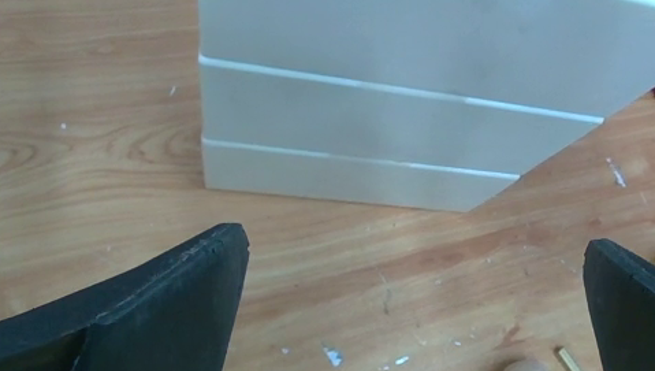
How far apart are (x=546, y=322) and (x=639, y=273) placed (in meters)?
0.29

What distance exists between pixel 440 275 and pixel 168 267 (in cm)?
28.4

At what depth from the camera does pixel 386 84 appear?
22.3cm

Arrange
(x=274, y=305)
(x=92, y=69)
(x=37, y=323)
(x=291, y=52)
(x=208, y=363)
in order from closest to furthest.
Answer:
(x=37, y=323), (x=208, y=363), (x=291, y=52), (x=274, y=305), (x=92, y=69)

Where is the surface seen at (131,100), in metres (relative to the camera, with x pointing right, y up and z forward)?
(-0.117, 0.052, 0.378)

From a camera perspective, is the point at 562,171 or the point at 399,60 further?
the point at 562,171

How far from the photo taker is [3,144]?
0.36 meters

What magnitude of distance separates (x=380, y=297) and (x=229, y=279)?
235 mm

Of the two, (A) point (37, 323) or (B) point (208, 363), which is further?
(B) point (208, 363)

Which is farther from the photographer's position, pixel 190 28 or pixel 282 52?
pixel 190 28

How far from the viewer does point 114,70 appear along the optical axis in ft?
1.25

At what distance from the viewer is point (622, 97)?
22.2 centimetres

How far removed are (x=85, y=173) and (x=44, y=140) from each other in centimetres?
3.0

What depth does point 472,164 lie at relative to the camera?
302 millimetres

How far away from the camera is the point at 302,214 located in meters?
0.38

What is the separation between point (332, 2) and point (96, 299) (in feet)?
0.36

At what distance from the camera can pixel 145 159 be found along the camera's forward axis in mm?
369

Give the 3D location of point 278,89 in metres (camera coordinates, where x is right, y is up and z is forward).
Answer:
(-0.018, 0.037, 0.231)

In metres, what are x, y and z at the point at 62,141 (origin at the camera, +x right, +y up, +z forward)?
(-0.151, 0.025, 0.365)

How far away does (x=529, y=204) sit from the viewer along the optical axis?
0.40 metres

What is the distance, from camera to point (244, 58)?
8.29 inches

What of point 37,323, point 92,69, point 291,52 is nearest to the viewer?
point 37,323

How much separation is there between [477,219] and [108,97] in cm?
24.5
